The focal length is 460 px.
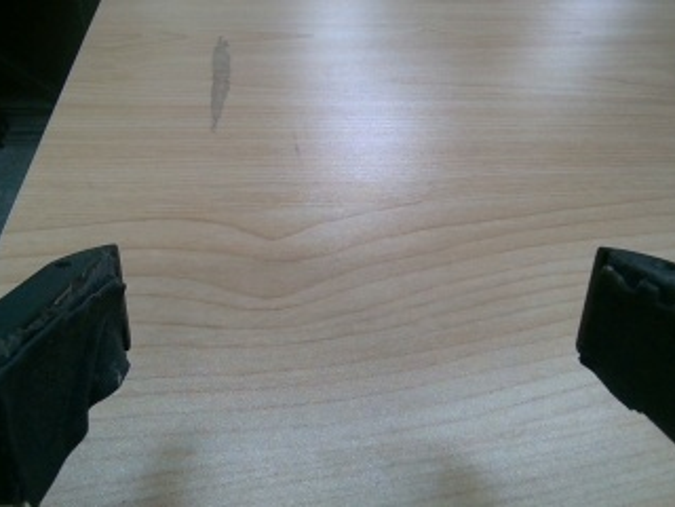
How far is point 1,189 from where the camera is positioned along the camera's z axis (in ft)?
3.387

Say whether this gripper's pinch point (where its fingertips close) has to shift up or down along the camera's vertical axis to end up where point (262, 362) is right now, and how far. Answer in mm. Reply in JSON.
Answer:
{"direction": "down", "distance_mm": 23}

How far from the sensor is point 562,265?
0.546 ft

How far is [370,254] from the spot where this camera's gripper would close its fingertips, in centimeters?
4.8

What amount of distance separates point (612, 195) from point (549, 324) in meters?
0.080

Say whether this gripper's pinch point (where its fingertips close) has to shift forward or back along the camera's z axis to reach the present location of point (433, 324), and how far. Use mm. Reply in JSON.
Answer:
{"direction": "forward", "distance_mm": 30}

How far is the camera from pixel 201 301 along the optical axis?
14.1 cm

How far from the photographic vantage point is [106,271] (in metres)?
0.078

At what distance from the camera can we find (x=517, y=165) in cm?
20.3

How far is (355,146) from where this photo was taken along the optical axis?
20.1cm

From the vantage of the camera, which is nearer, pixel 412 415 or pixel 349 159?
pixel 412 415

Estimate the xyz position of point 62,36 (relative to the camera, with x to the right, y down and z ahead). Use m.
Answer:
(-0.657, -0.516, 1.041)

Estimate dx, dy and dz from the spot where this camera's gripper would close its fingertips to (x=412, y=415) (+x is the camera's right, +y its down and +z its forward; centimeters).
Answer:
(1.8, 3.6, 1.0)

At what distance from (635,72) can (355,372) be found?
0.259m

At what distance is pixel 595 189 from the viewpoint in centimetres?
19.7

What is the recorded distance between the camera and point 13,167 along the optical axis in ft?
3.548

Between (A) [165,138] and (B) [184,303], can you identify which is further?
(A) [165,138]

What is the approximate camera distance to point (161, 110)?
8.15 inches

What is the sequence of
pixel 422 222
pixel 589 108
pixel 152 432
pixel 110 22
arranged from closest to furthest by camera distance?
pixel 152 432, pixel 422 222, pixel 589 108, pixel 110 22

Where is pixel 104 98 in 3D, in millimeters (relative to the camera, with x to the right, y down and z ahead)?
(-111, -74, 210)

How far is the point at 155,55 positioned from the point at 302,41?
0.084 metres

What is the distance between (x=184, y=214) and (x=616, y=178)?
18.1 cm

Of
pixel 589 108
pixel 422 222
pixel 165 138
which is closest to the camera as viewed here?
pixel 422 222

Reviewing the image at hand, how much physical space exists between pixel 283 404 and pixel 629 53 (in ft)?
0.994

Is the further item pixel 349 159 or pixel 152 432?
pixel 349 159

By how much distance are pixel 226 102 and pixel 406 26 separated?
141 mm

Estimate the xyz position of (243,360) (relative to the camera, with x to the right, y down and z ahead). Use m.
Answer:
(-0.027, 0.030, 0.129)
